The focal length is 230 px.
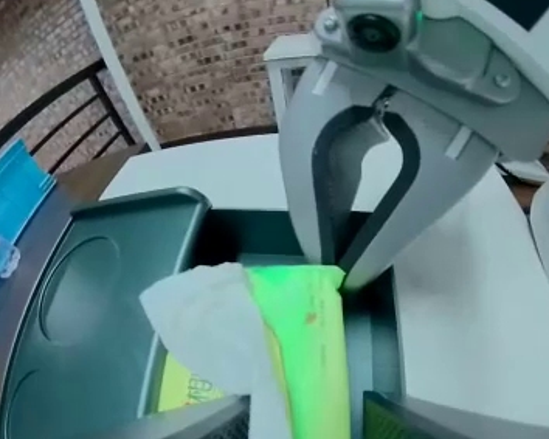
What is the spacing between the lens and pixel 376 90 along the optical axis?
9.3cm

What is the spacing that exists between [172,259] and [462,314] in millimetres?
218

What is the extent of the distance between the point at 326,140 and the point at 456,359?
0.17 metres

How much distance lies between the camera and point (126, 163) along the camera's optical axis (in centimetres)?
43.5

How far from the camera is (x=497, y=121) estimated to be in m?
0.07

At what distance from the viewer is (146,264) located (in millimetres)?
142

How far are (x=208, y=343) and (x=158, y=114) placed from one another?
2.37 m

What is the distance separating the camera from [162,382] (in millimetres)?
107

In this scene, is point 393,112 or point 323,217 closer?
point 393,112

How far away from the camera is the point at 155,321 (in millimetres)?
115

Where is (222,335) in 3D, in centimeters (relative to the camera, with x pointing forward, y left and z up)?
(10.5, 2.7, -5.6)

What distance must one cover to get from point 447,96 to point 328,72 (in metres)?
0.05

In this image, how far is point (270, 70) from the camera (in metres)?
0.98

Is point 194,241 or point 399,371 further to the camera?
point 194,241

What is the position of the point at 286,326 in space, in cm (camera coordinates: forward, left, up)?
(11.2, -0.5, -5.5)

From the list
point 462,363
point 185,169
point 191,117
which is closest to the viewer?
point 462,363

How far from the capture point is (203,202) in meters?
0.17

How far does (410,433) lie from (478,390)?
0.382 ft

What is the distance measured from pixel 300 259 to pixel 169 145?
2.38 m

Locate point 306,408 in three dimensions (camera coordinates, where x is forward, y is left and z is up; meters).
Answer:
(0.088, -0.013, -0.090)

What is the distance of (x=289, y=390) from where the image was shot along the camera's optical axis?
94 mm

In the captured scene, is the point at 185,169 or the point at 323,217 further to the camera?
the point at 185,169

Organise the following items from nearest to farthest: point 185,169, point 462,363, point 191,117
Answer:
1. point 462,363
2. point 185,169
3. point 191,117
